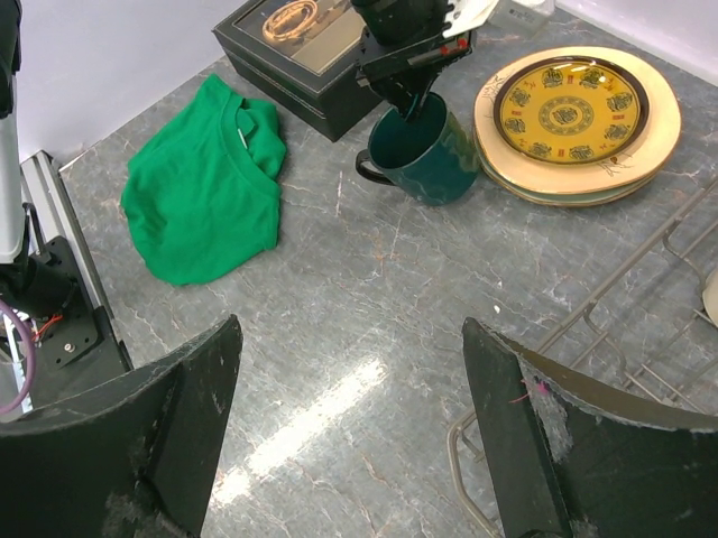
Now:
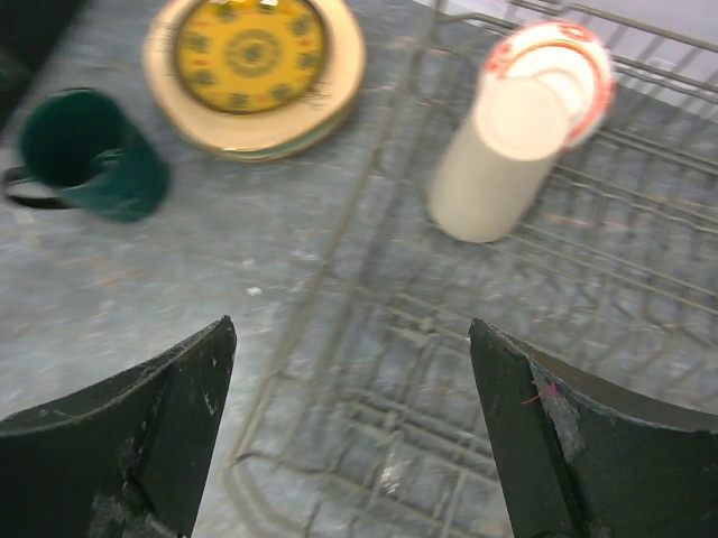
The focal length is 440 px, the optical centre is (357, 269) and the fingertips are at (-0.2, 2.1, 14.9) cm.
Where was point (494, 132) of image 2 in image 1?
out of view
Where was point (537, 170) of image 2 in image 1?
out of view
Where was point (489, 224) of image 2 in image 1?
out of view
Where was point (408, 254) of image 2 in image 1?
[661, 333]
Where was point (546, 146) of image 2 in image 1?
out of view
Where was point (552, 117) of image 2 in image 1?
out of view
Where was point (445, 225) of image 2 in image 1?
out of view
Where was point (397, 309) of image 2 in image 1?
[633, 379]
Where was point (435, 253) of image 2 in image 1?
[693, 343]
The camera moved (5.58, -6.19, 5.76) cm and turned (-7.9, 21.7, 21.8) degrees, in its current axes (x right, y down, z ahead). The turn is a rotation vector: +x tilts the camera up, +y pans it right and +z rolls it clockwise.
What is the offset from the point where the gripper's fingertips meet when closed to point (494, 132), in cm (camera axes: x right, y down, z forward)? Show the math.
In image 1: out of view, so can't triangulate
Estimated depth ≈ 27.2 cm
Right of the camera = (x − centre x) × depth ÷ focal length = (494 − 357) × 27.2 ÷ 440 = 8.5 cm
Down from the camera = (y − centre y) × depth ÷ focal length = (132 − 269) × 27.2 ÷ 440 = -8.5 cm
Offset = (right, down, depth) − fingertips = (8.5, -8.5, 27.2) − (-0.2, 2.1, 14.9) = (8.7, -10.6, 12.3) cm
Is that point where the fingertips would close? no
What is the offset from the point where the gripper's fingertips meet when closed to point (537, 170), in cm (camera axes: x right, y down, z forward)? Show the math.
In image 1: out of view, so can't triangulate
Estimated depth ≈ 28.1 cm
Right of the camera = (x − centre x) × depth ÷ focal length = (537 − 357) × 28.1 ÷ 440 = 11.5 cm
Down from the camera = (y − centre y) × depth ÷ focal length = (170 − 269) × 28.1 ÷ 440 = -6.3 cm
Offset = (right, down, depth) − fingertips = (11.5, -6.3, 28.1) − (-0.2, 2.1, 14.9) = (11.7, -8.4, 13.2) cm
Is that point where the fingertips would close? no
